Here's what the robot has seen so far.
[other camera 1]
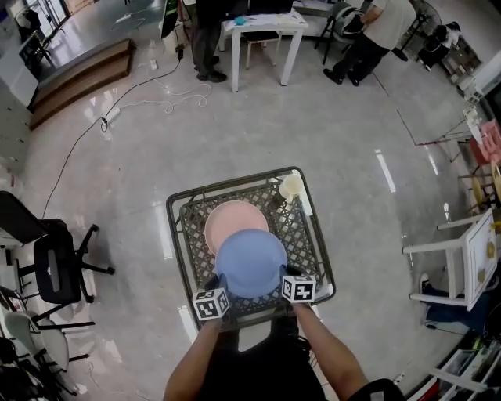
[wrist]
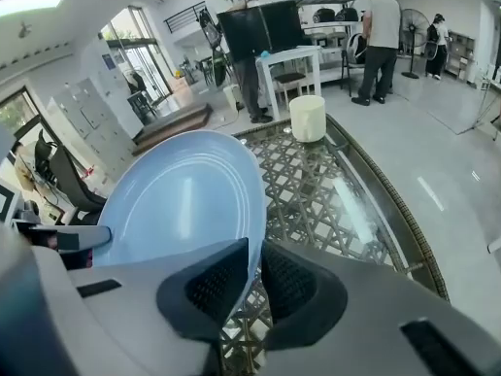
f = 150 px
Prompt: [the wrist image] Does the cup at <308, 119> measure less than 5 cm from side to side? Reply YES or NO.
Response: NO

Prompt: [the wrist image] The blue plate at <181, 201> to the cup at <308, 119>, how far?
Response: 28.1 cm

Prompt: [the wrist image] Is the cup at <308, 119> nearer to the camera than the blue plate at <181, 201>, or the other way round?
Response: the blue plate

